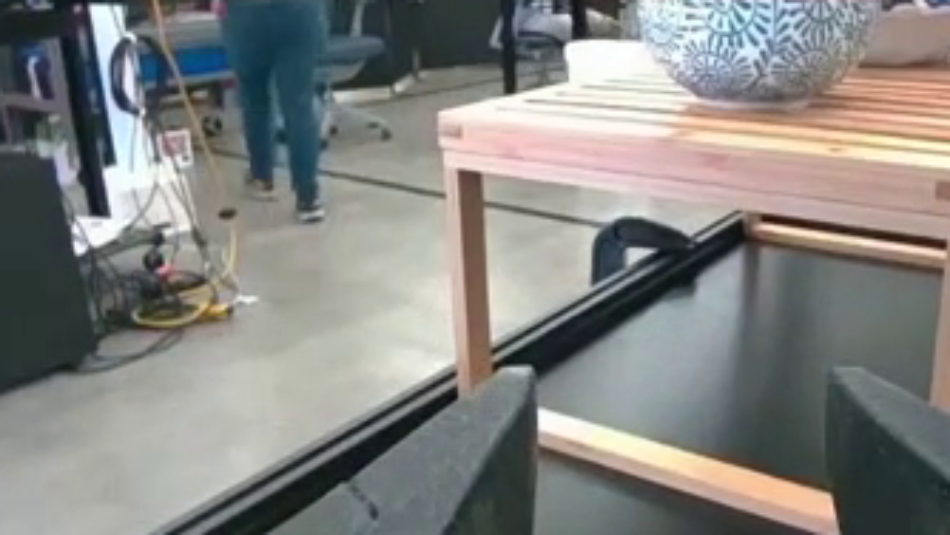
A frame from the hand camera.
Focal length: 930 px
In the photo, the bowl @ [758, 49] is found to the right of the gripper.
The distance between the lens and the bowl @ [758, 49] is 408mm.
